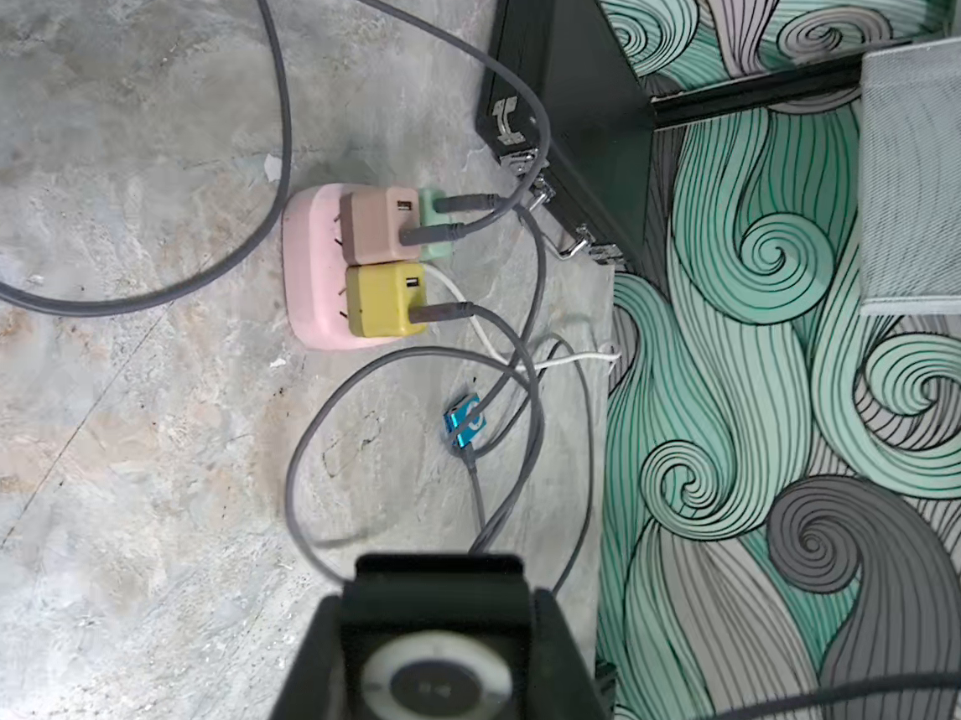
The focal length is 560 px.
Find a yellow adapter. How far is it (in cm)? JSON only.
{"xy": [382, 286], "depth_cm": 33.1}
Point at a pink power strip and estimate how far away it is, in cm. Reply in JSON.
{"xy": [315, 265], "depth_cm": 33.4}
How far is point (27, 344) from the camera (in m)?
0.245
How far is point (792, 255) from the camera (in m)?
0.716
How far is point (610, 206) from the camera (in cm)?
60.8
